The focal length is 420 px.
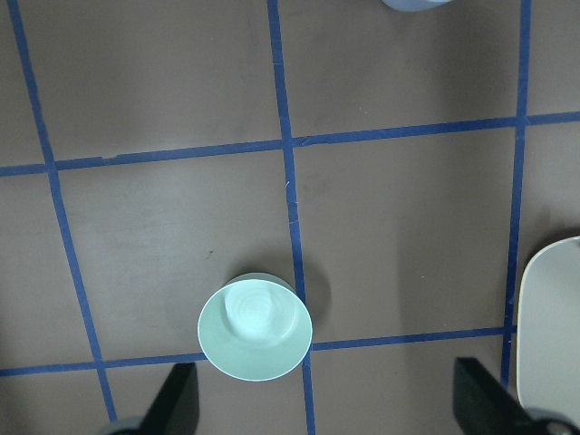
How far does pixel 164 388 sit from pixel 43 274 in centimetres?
42.1

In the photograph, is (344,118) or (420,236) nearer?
(344,118)

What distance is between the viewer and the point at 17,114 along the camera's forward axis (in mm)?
422

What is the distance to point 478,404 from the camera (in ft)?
0.410

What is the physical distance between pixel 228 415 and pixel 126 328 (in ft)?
0.549

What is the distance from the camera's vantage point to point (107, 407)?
0.522 m

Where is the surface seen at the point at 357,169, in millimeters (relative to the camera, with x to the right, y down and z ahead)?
(68, -50, 438)

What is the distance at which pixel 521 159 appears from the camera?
0.436m

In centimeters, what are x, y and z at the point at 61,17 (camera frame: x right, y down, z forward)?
(-21.8, -18.9, 39.7)

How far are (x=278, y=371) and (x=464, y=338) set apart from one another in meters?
0.222

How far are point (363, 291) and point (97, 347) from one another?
12.59 inches

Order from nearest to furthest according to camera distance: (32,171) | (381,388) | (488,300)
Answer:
(32,171) → (488,300) → (381,388)

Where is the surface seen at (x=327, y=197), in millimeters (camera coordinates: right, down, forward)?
(38, -22, 447)

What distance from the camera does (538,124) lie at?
0.426 metres

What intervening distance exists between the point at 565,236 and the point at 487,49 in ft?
0.725

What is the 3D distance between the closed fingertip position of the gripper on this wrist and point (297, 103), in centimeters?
31.1

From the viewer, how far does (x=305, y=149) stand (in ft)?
1.419

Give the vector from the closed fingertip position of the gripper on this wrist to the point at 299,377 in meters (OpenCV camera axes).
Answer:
(-0.003, 0.136, 0.350)

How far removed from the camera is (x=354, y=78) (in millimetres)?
413

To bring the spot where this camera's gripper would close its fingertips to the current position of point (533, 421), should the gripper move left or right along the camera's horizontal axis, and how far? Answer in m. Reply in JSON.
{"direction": "right", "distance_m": 0.051}

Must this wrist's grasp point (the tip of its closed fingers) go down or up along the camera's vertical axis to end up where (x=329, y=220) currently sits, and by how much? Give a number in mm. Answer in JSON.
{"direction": "up", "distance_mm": 54}

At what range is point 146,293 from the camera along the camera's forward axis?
47.8cm

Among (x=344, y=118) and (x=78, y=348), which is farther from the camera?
(x=78, y=348)

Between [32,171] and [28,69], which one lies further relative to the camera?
[32,171]

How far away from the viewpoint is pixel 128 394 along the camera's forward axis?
0.516 m

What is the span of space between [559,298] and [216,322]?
0.387 meters

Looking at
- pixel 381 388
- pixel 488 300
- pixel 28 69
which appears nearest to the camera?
pixel 28 69
